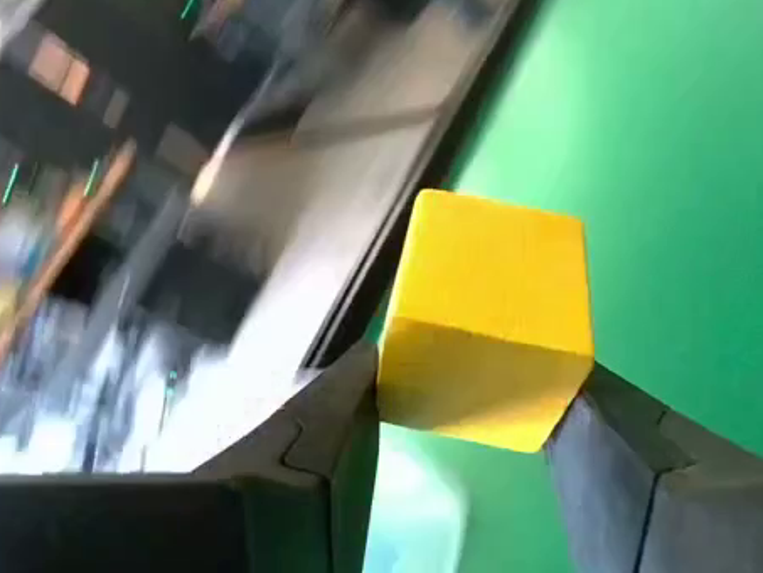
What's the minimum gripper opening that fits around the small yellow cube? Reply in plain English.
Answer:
I'd put it at 2.9 centimeters.
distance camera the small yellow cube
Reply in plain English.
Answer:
It's roughly 7.7 centimeters from the lens.
